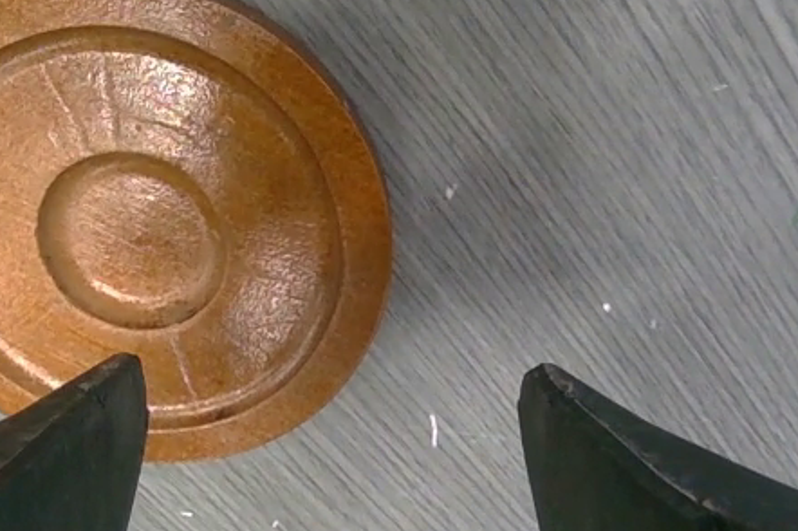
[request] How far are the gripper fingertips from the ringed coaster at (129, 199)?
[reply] ~5.7 centimeters.
